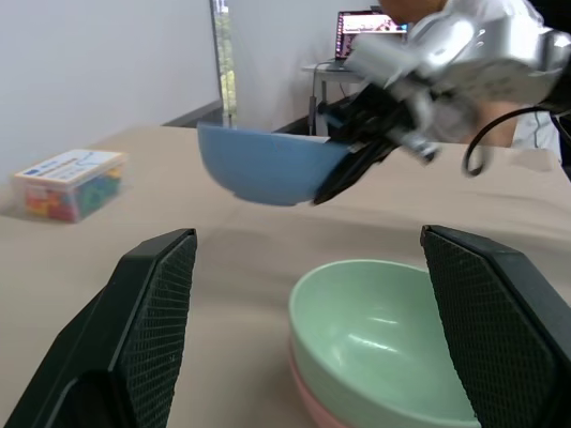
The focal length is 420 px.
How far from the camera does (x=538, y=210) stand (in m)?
0.49

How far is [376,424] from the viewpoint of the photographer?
0.19 meters

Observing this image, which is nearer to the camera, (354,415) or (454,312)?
(454,312)

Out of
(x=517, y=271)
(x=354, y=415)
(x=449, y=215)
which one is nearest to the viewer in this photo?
(x=517, y=271)

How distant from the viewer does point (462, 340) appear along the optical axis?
0.09 m

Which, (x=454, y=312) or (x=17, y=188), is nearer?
(x=454, y=312)

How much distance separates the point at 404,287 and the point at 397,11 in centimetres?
83.5

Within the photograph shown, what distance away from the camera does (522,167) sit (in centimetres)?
60.5

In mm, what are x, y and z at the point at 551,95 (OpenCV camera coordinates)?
(207, -93, 334)

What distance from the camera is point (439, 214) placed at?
48.9 cm

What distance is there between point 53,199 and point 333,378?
44.0 centimetres

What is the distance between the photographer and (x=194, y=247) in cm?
10.3

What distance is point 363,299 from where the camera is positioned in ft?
0.98

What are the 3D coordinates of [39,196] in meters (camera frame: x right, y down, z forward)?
(-0.302, -0.022, 0.509)

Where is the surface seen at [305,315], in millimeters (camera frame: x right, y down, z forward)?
(13, 64, 270)

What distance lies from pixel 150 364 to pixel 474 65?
1.080 feet

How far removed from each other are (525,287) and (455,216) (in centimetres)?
44.2

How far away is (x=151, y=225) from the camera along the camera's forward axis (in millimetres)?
498

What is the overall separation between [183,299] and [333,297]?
0.21 meters

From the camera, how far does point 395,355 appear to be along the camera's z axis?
301 mm

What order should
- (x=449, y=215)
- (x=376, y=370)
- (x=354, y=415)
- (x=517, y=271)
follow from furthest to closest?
(x=449, y=215) → (x=376, y=370) → (x=354, y=415) → (x=517, y=271)

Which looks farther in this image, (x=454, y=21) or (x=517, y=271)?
(x=454, y=21)

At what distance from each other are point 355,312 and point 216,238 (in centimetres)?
20.7
